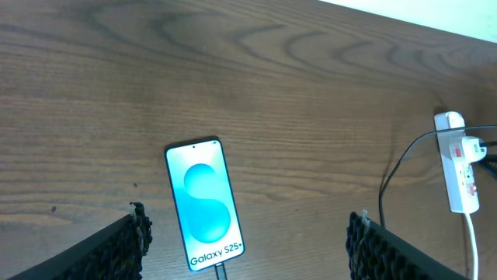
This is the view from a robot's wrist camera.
the phone maximum length ... 161 mm
the phone breadth ... 74 mm
